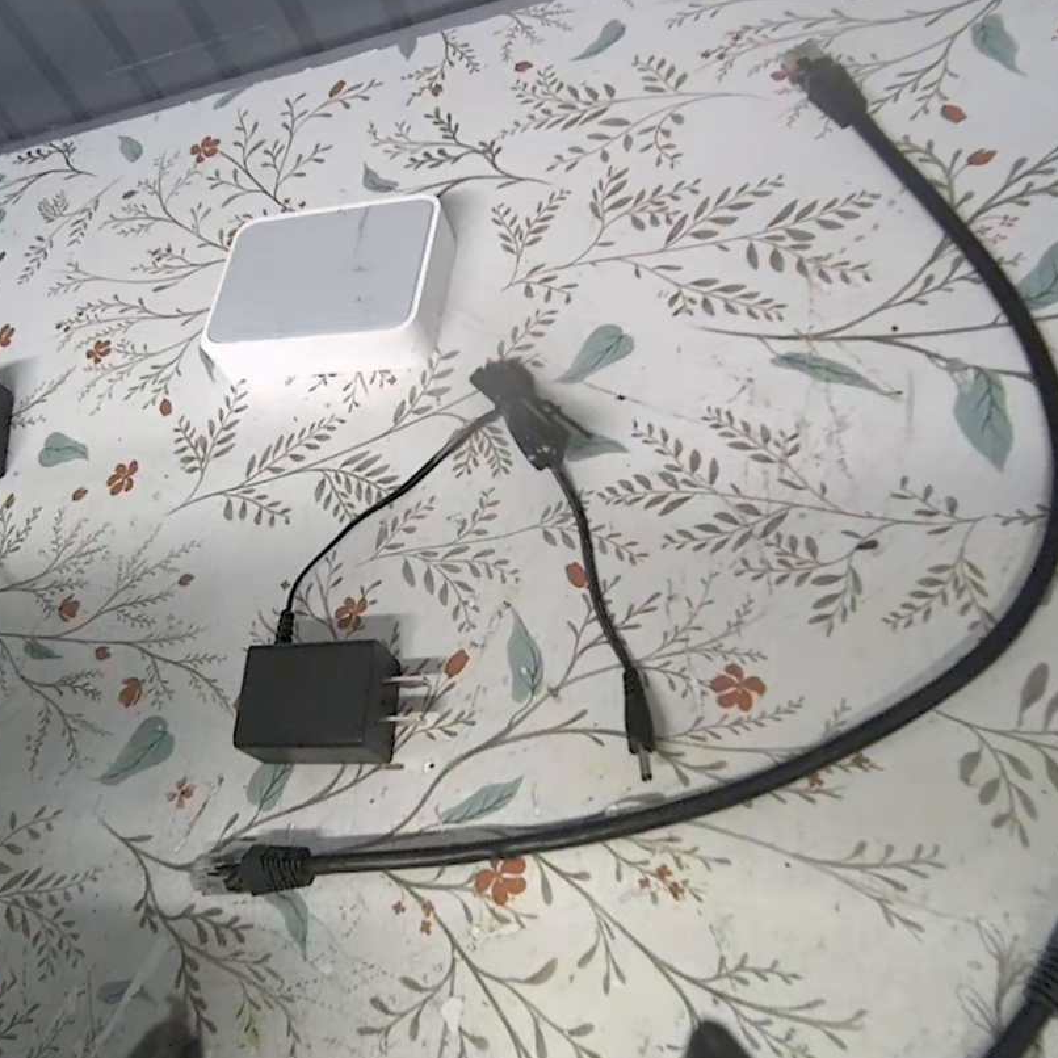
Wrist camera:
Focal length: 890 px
What is the true length of the plug @ x=314, y=691, not its size in pixels? Use inches. Number only. 2.2
What's the depth of the plug @ x=314, y=691 in this frame? Use inches. Number only. 11.5
